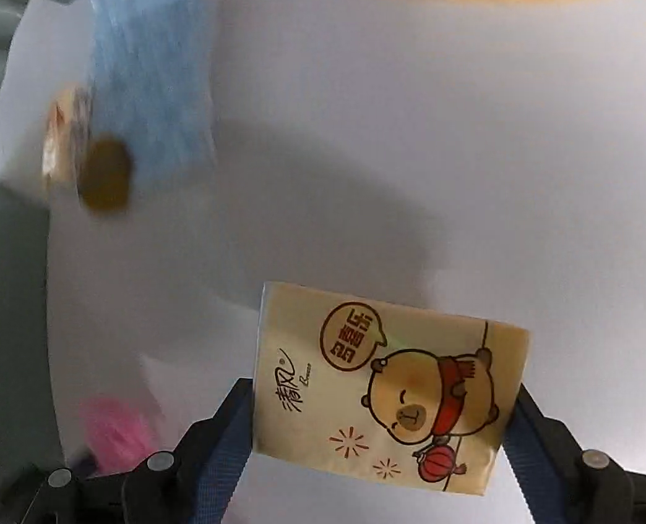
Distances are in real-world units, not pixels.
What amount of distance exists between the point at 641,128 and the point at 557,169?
4.2 centimetres

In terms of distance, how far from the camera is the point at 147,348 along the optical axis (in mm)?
202

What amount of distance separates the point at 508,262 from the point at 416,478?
0.08 meters

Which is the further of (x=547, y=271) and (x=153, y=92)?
(x=153, y=92)

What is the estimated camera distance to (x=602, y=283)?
111 millimetres

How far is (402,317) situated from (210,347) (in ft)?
0.39

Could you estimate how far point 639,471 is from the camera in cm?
10.3

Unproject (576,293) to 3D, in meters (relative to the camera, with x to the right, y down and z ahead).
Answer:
(0.091, 0.010, 0.115)

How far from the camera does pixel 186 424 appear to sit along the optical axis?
196mm

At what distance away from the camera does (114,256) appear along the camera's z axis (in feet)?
0.68

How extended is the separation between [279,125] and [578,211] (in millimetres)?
125

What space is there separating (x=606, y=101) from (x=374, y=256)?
0.364 feet

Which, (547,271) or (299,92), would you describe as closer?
(547,271)

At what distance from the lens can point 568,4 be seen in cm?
10.4

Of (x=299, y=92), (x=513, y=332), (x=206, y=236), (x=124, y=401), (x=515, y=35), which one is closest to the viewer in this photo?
(x=513, y=332)

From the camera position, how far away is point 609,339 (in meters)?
0.11

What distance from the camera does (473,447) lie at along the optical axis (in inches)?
3.46

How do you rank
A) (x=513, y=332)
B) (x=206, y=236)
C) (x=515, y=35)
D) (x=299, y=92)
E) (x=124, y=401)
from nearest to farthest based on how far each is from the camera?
(x=513, y=332) < (x=515, y=35) < (x=299, y=92) < (x=206, y=236) < (x=124, y=401)

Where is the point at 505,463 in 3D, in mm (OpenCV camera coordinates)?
(74, 84, 129)

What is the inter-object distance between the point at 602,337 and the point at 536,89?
98mm

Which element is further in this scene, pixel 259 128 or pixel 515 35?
pixel 259 128

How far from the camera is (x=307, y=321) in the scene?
0.10 meters

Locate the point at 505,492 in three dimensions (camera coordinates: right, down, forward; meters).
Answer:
(0.077, 0.100, 0.129)
